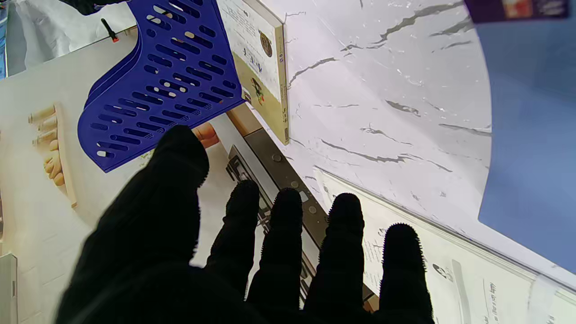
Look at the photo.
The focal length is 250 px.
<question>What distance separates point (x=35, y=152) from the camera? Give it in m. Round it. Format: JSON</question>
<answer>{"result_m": 0.77}</answer>
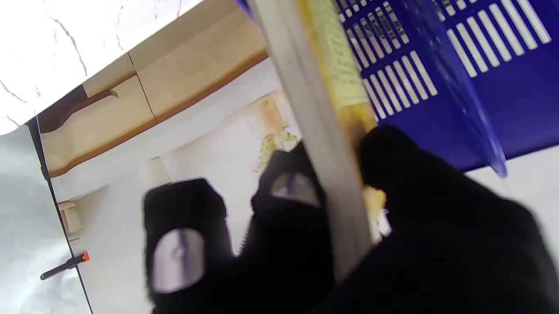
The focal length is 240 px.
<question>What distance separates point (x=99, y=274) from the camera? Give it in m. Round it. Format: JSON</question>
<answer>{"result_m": 0.53}</answer>
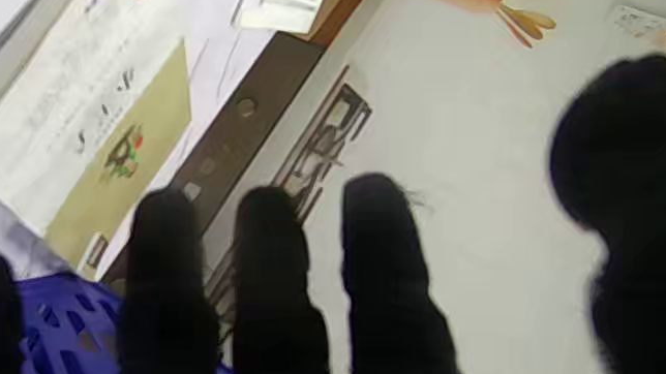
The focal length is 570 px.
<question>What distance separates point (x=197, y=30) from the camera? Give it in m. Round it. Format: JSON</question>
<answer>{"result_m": 0.34}</answer>
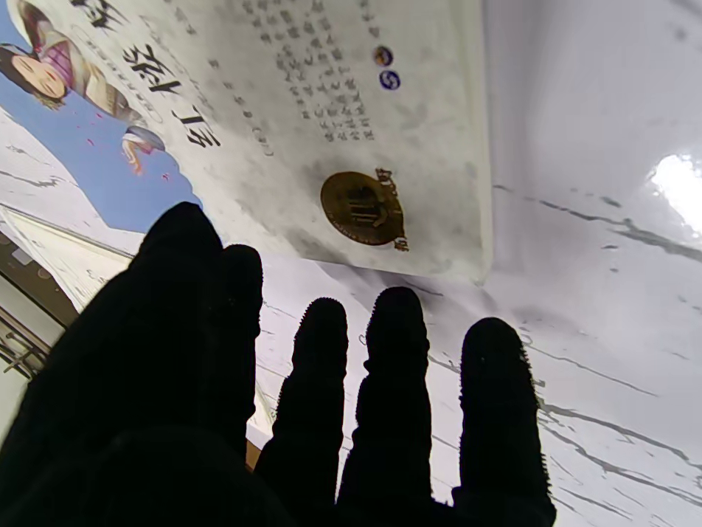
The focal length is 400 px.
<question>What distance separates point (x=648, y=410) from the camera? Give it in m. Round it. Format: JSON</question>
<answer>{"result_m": 0.14}</answer>
